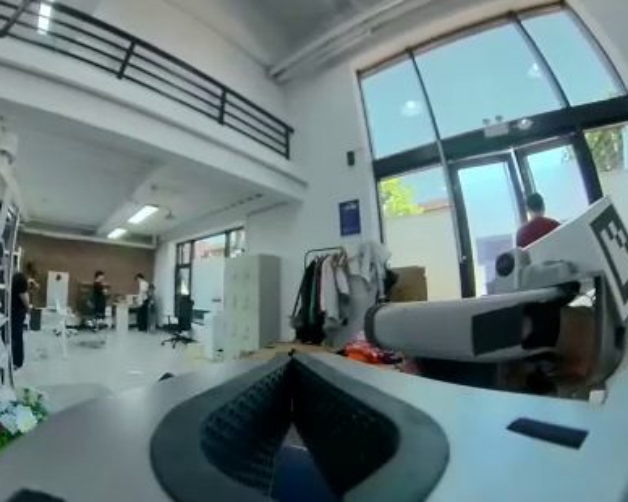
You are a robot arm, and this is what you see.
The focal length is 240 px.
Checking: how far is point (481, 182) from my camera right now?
9.0 ft
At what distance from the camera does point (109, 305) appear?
17.8 ft
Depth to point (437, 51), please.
9.7 ft
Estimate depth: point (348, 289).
9.8 ft
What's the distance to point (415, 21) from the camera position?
9.4 ft
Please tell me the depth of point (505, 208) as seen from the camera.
8.5 ft
